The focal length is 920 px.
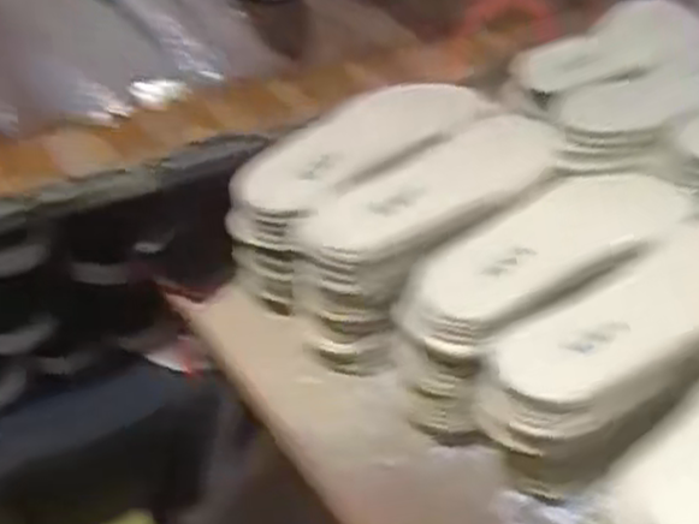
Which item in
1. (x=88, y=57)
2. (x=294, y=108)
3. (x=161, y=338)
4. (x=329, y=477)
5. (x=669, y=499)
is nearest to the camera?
(x=669, y=499)

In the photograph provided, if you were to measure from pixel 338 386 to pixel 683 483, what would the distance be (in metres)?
0.250

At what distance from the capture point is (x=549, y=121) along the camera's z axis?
0.777 meters

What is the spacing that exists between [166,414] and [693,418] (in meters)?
0.520

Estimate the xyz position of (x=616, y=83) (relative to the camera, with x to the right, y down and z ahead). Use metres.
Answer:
(0.239, -0.160, 0.834)

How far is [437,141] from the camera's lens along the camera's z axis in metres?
0.705

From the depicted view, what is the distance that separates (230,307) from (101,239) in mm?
129

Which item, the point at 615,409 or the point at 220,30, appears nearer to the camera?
the point at 615,409

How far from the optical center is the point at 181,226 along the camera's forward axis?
778 mm

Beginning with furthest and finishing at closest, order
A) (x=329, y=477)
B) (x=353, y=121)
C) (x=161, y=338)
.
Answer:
(x=161, y=338) > (x=353, y=121) > (x=329, y=477)

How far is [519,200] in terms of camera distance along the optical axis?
0.658 metres

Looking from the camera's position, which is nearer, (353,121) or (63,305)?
(353,121)

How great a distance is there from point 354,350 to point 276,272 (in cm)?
8.1

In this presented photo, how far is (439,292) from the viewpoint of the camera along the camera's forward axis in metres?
0.585

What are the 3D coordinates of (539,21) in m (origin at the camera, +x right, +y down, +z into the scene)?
(0.184, -0.234, 0.899)

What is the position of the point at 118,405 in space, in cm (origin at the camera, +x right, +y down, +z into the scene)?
(-22.7, 14.1, 89.4)

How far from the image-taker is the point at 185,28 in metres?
0.973

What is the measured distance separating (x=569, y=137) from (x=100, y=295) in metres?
0.460

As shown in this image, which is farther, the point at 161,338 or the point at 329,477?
the point at 161,338

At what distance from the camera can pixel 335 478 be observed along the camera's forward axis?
61.6cm

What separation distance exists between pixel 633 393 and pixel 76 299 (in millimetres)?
555

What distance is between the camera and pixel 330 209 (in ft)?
2.082

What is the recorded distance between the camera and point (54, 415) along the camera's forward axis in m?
0.895
